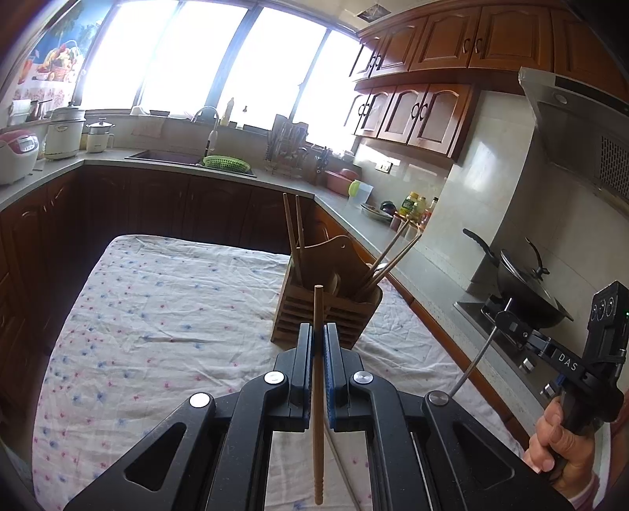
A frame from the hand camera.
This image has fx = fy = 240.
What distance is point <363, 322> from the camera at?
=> Measured from the camera, point <363, 322> is 39.3 cm away.
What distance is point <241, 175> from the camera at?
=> Measured from the camera, point <241, 175> is 123.4 cm away.
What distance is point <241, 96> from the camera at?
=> Measured from the camera, point <241, 96> is 138.8 cm away.
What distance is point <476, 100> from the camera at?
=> Measured from the camera, point <476, 100> is 74.3 cm away.
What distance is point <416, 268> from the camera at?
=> Measured from the camera, point <416, 268> is 84.6 cm away.
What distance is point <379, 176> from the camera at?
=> Measured from the camera, point <379, 176> is 173.5 cm away.
